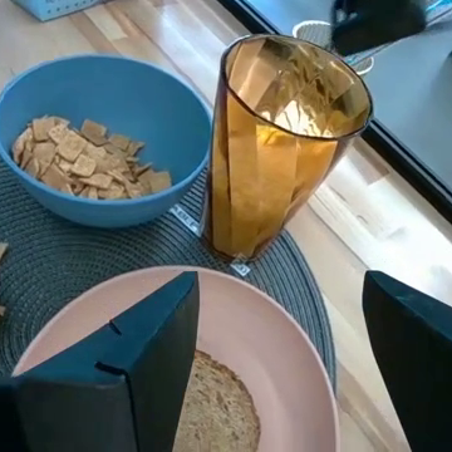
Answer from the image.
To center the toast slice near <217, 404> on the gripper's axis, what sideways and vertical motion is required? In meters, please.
Shift 0.035 meters to the left and 0.149 meters down.
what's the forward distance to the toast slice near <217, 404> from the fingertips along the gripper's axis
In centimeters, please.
11.3 centimeters from the fingertips.
